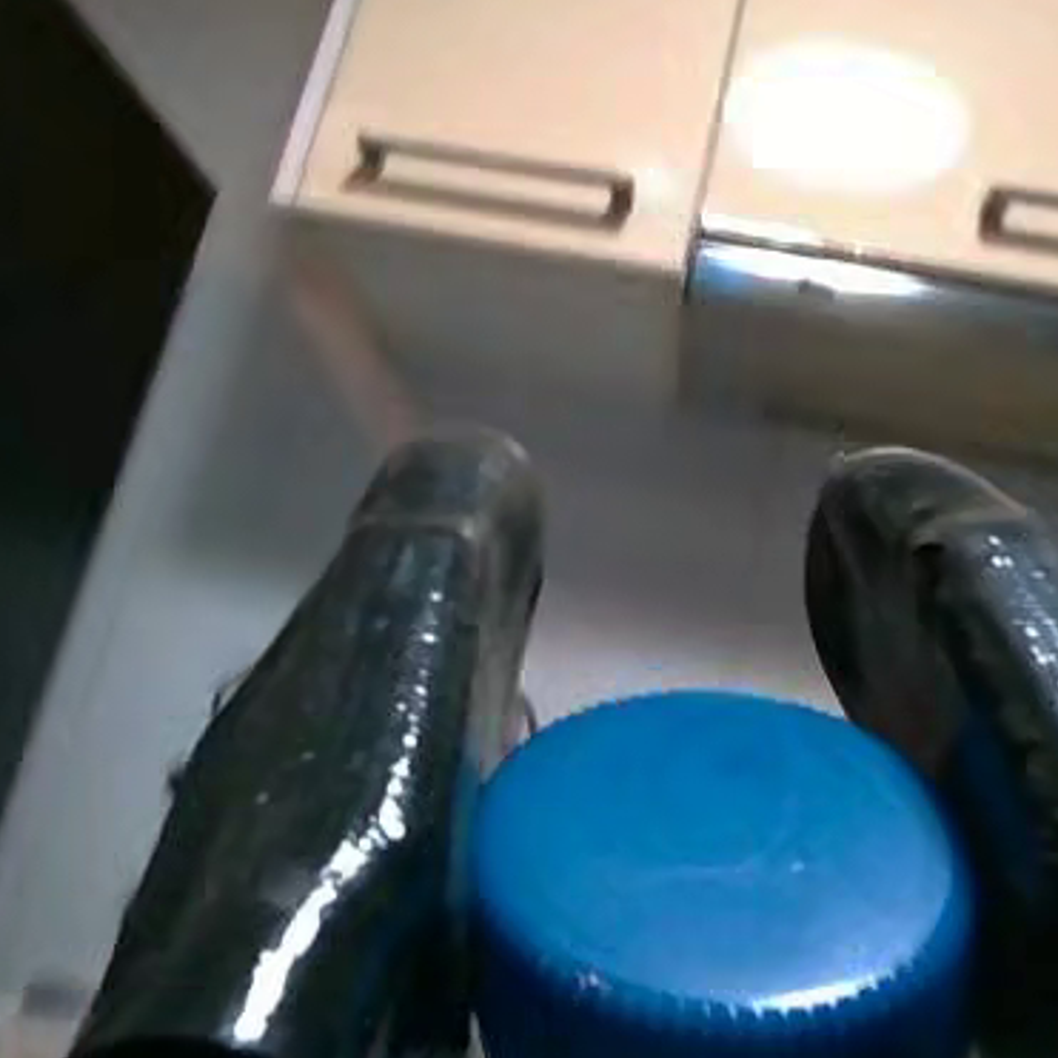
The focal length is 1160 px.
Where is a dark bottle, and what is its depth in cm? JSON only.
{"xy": [434, 568], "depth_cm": 7.0}
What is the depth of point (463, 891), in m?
0.060
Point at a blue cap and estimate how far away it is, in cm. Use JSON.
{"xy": [725, 882], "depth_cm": 6.0}
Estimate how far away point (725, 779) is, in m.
0.066
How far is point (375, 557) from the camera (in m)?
0.070
